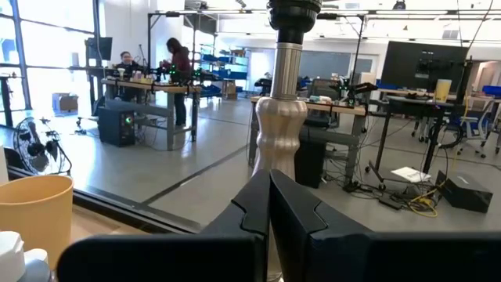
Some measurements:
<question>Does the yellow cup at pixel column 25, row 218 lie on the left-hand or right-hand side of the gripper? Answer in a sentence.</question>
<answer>With respect to the fingers, the yellow cup at pixel column 25, row 218 is located on the left.</answer>
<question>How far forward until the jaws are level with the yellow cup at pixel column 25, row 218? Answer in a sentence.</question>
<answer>The forward offset of the yellow cup at pixel column 25, row 218 from the gripper's fingertips along the gripper's pointing direction is 5.7 inches.</answer>
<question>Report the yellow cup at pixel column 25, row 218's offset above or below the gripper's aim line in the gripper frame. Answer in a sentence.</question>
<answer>For the arm to point straight at the yellow cup at pixel column 25, row 218, its up/down shift in the end effector's frame is 5.3 inches down.</answer>
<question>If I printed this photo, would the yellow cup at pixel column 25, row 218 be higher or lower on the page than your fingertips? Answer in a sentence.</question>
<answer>The yellow cup at pixel column 25, row 218 is lower in the photo.</answer>
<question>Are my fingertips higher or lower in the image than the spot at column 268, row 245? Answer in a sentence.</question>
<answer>In the image, the fingertips appear higher than the spot at column 268, row 245.</answer>
